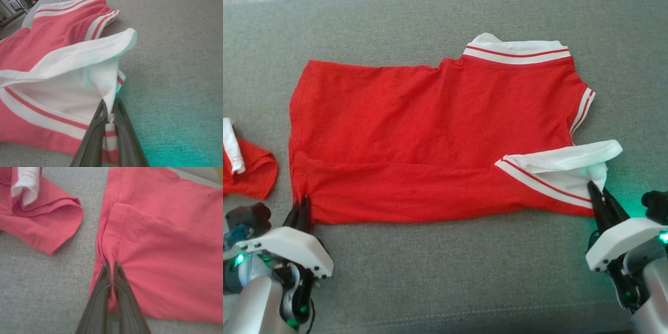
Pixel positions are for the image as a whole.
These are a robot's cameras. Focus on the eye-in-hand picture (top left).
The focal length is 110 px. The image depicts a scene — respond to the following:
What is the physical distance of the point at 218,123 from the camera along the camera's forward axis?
75 millimetres

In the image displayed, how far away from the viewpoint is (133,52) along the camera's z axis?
128mm

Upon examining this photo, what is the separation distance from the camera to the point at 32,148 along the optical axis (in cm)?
9.8

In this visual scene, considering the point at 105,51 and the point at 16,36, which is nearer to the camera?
the point at 105,51

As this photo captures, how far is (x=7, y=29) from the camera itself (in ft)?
6.364

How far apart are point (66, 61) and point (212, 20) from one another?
162 mm

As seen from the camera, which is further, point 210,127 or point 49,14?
point 49,14

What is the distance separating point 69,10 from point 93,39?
0.362 feet

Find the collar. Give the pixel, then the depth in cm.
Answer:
[81, 92], 10.4 cm

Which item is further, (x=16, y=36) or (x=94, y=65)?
(x=16, y=36)

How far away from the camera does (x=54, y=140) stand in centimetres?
9.3

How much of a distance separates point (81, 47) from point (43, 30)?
14.0 cm

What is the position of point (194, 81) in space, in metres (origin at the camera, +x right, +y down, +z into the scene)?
(0.068, -0.001, 0.094)

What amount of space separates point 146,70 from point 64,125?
0.293ft

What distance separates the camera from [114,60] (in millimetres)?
98

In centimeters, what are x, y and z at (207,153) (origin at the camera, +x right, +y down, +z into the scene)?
(6.1, 4.4, 6.7)

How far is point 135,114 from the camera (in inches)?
3.59

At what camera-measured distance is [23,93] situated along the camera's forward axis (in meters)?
0.112
